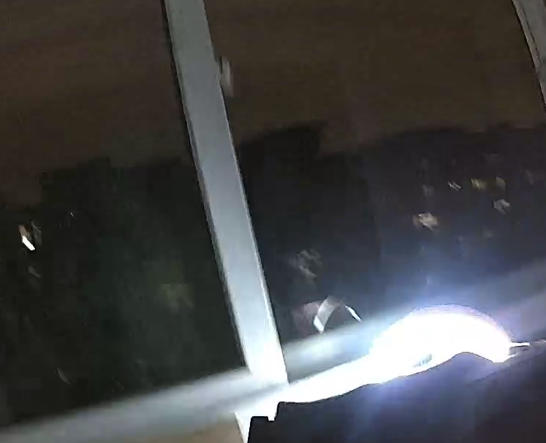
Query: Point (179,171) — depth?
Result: ~72.8 cm
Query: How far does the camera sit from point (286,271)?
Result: ~74.9 cm
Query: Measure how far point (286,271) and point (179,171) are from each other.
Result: ~24.4 cm
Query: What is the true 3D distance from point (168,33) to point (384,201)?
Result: ~49.3 cm
